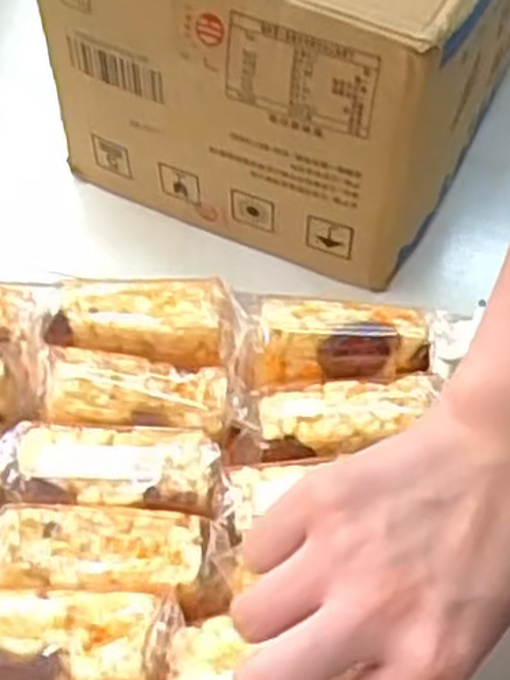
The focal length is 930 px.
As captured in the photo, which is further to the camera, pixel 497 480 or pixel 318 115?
pixel 318 115

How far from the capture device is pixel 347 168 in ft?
1.76

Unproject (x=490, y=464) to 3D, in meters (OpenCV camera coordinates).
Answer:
(0.074, 0.039, 0.291)

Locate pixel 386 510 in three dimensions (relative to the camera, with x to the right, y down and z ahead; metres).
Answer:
(0.040, 0.051, 0.282)

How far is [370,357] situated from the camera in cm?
41.1

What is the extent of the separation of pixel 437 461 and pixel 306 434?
0.10 metres

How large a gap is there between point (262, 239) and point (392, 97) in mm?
166

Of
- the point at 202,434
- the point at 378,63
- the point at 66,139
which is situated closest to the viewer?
the point at 202,434

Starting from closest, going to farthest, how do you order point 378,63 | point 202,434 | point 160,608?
point 160,608
point 202,434
point 378,63

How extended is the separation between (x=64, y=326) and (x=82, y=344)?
0.035 ft

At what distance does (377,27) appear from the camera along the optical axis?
0.47 meters

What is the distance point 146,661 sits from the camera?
0.32 m

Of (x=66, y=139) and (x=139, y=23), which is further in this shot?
(x=66, y=139)

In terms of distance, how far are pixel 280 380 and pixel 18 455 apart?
0.374 feet

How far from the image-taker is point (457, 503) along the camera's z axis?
28.7 cm

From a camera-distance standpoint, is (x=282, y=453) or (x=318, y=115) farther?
(x=318, y=115)

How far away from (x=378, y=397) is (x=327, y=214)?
0.667ft

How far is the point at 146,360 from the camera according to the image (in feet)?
1.33

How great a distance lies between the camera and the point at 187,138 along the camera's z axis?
580 mm

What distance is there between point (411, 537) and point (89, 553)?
13.3 centimetres

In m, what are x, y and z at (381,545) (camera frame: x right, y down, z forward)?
(0.038, 0.061, 0.277)

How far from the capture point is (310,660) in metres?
0.27

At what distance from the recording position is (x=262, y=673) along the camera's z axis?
0.26 m
